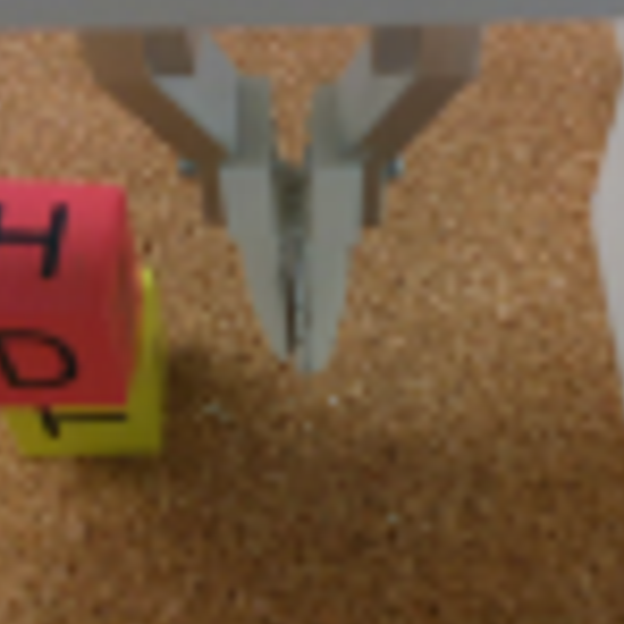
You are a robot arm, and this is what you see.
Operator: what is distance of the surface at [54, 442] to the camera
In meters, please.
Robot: About 0.218m from the camera.
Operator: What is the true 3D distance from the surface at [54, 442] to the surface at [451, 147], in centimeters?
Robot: I get 16.2cm.
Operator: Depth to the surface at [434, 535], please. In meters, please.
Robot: The surface at [434, 535] sits about 0.213m away.
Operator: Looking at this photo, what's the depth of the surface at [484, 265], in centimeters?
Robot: It's about 26.7cm away.
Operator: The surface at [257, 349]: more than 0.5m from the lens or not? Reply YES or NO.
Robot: NO
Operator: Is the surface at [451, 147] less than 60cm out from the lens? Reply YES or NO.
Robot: YES
